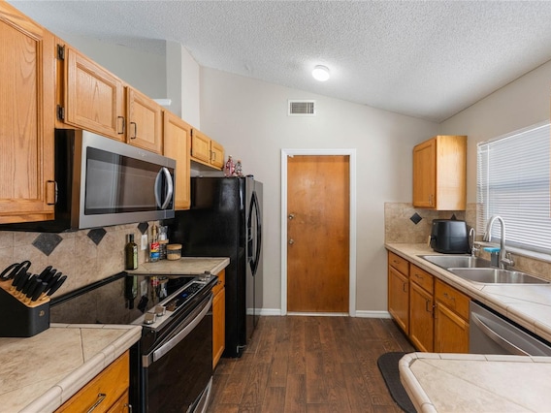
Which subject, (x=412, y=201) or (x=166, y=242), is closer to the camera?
(x=166, y=242)

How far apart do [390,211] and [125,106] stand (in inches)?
113

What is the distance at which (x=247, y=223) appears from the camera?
8.85 feet

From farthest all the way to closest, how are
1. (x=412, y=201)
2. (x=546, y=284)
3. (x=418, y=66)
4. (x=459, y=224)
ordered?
(x=412, y=201) → (x=459, y=224) → (x=418, y=66) → (x=546, y=284)

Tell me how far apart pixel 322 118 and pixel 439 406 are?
10.3ft

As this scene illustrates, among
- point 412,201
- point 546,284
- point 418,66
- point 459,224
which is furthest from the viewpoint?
point 412,201

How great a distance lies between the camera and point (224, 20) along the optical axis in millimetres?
2290

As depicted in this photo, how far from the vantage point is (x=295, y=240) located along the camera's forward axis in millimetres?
3601

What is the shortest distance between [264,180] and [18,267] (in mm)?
2480

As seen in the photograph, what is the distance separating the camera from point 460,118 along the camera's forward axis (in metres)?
3.00

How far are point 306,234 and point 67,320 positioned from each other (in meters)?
2.62

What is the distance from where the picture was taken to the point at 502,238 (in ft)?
7.07

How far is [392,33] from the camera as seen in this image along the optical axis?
197 centimetres

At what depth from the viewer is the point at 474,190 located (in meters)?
2.76

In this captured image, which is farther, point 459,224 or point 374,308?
point 374,308

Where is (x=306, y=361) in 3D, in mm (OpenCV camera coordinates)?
(274, 1362, 2526)

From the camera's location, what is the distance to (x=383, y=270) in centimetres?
341

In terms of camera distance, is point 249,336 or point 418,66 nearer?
point 418,66

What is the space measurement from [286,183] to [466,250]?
1.99 metres

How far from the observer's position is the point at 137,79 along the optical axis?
126 inches

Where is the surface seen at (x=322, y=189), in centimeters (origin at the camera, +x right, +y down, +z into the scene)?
(59, -21, 356)

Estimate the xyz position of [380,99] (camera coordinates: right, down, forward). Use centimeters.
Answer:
(116, -117, 310)

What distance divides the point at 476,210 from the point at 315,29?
223 centimetres
